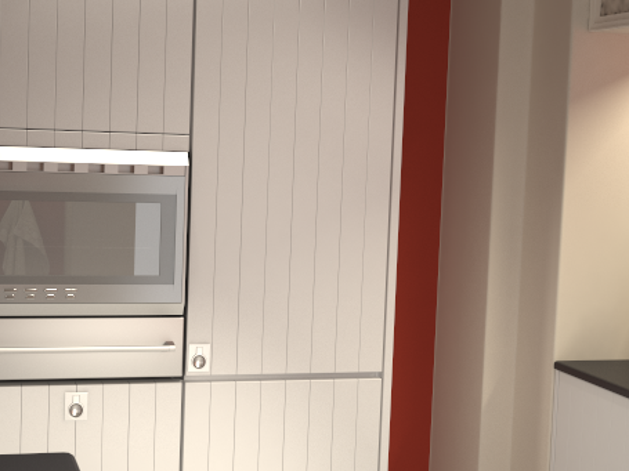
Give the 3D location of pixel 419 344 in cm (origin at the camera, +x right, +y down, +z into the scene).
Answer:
(39, 41, 460)

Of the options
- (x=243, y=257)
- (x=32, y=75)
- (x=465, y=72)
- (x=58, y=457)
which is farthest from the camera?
(x=465, y=72)

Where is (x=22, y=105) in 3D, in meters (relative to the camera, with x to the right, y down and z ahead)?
(-0.81, -0.36, 3.38)

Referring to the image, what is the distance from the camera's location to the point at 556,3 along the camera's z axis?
3.99 metres

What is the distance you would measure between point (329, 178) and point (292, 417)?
0.73 meters

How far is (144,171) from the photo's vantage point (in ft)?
11.4

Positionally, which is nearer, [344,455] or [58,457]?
[58,457]

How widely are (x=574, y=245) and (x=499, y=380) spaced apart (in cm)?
58

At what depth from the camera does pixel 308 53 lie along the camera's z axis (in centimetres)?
361

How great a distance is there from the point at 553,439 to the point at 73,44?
1960mm

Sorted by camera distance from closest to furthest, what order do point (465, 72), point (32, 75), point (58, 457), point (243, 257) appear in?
point (58, 457)
point (32, 75)
point (243, 257)
point (465, 72)

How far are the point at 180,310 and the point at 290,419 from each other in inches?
19.1

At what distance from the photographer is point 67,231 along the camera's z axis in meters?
3.43

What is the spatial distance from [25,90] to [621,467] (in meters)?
2.02

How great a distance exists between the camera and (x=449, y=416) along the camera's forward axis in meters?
4.47

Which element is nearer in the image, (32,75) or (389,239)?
(32,75)

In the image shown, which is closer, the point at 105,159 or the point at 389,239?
the point at 105,159

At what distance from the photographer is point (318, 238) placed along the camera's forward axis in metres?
3.67

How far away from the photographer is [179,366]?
3581 mm

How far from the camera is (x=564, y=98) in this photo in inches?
155

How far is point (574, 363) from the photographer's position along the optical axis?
12.9 ft

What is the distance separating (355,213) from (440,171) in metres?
0.94

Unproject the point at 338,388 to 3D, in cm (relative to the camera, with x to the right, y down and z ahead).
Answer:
(7, 47, 373)
